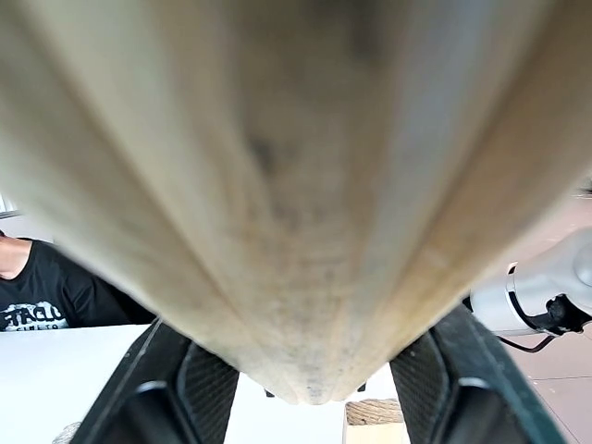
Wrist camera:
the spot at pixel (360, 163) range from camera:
3.9cm
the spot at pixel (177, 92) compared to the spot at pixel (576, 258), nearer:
the spot at pixel (177, 92)
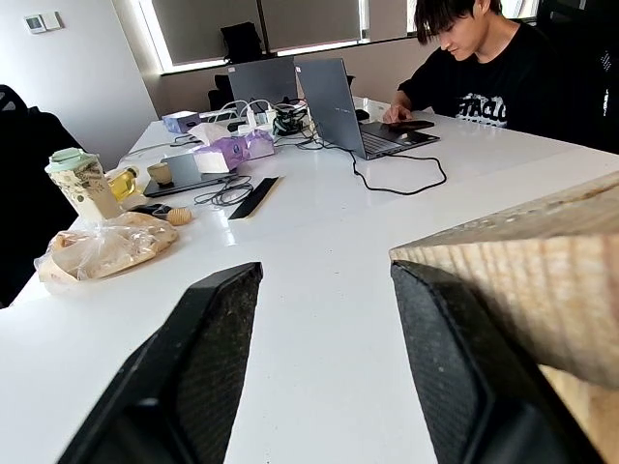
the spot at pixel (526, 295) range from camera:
6.3cm
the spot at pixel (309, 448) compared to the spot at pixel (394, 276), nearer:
the spot at pixel (394, 276)
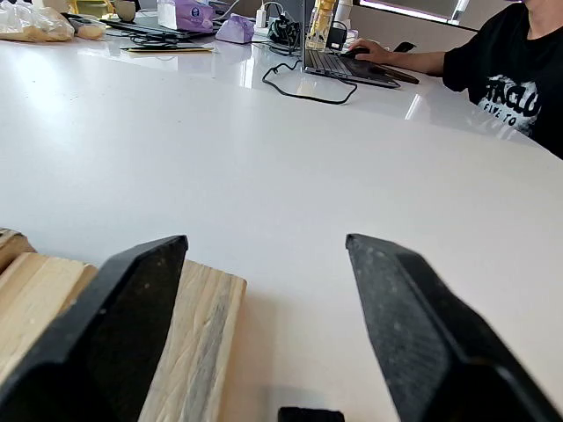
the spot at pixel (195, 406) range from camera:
8.8cm
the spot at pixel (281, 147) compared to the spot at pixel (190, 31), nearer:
the spot at pixel (281, 147)
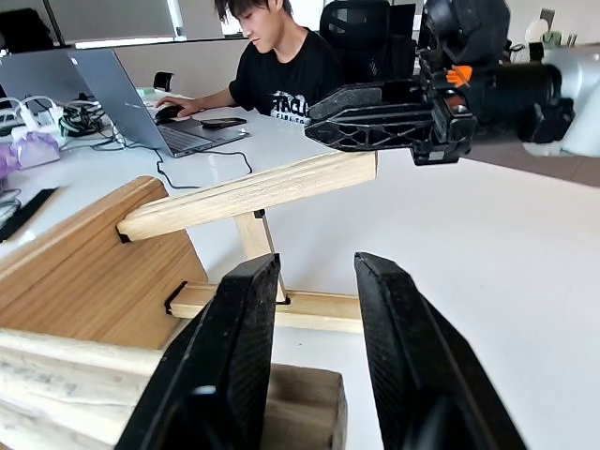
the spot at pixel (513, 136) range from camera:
17.7cm
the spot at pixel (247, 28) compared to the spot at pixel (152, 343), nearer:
the spot at pixel (152, 343)
